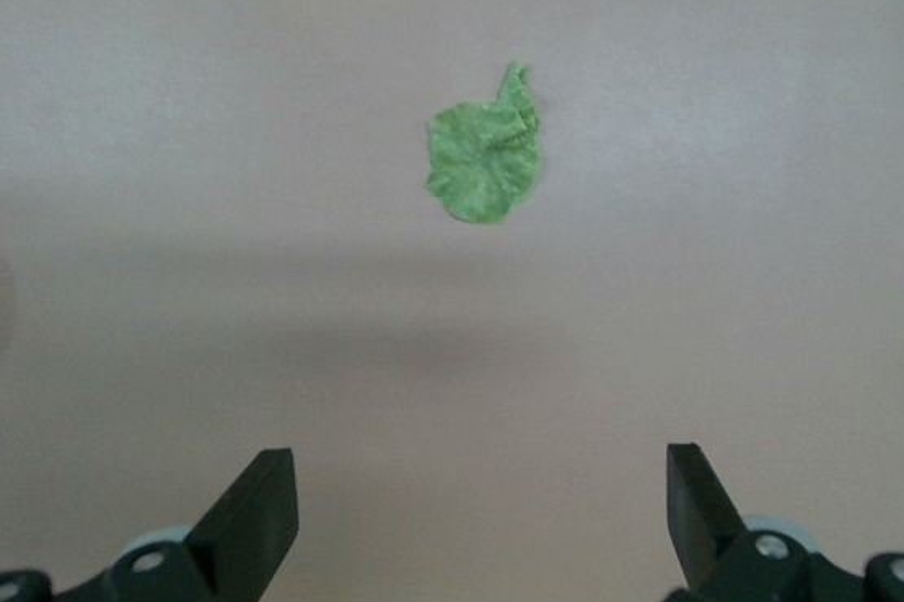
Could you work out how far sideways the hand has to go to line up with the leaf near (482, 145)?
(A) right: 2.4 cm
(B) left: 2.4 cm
B
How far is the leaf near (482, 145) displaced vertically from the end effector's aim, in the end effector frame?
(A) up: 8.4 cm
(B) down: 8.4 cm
A
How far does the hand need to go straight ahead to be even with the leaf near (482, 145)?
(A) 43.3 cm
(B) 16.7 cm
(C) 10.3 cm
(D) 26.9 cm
A
